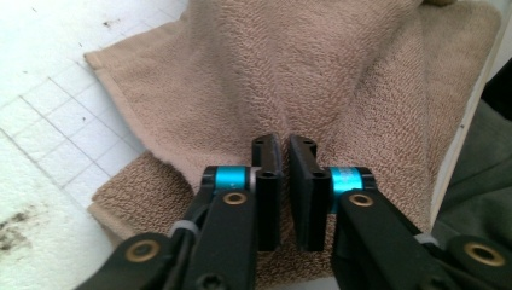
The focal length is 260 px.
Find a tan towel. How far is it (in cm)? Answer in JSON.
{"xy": [349, 74], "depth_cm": 14.7}
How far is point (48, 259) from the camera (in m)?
0.120
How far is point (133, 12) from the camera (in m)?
0.211
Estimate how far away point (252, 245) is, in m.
0.057
